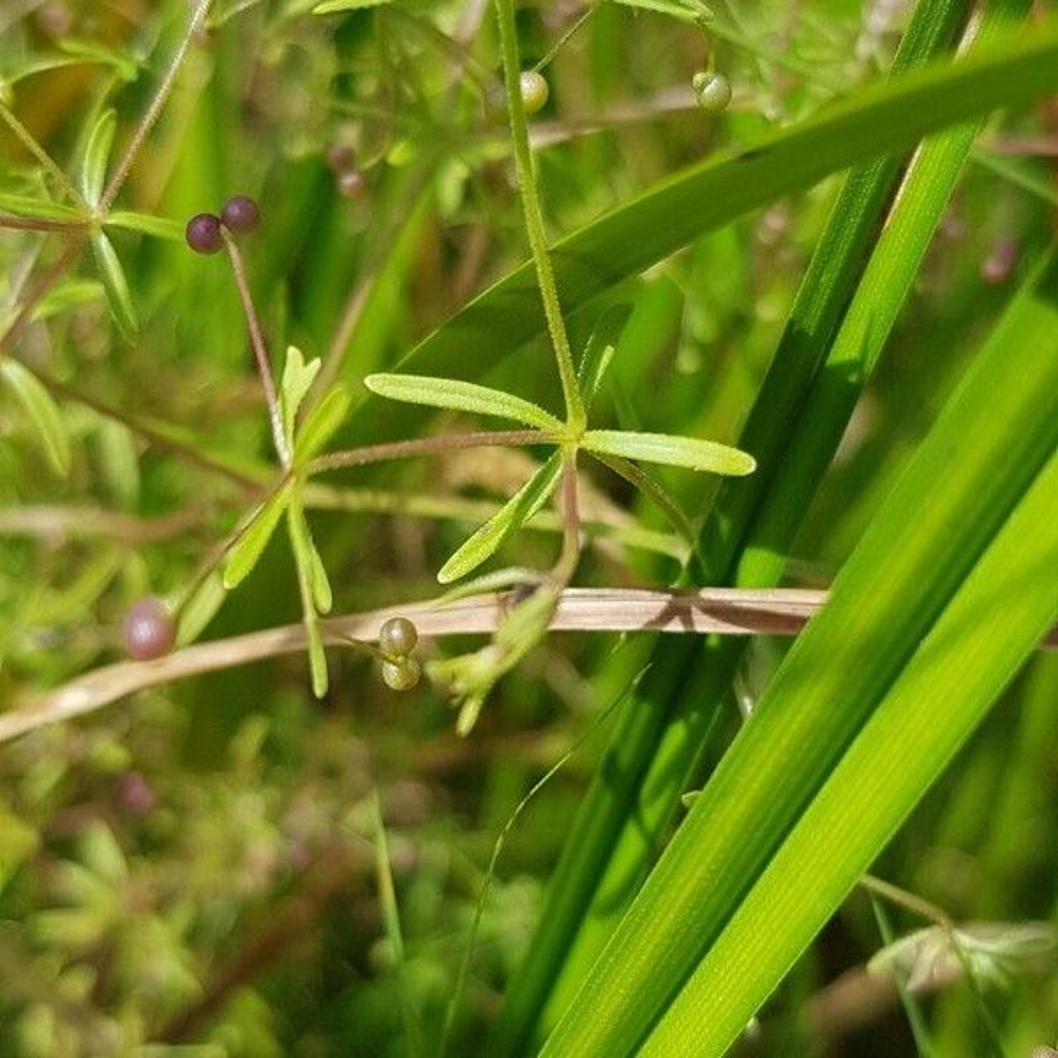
The green grass blade located at (838, 669) is how far from the camera (cm)? Leave out the unit.

7.9

How far from the camera would you say the slender branching stem located at (427, 448) is (cm)? Leave out the unit.

7.9

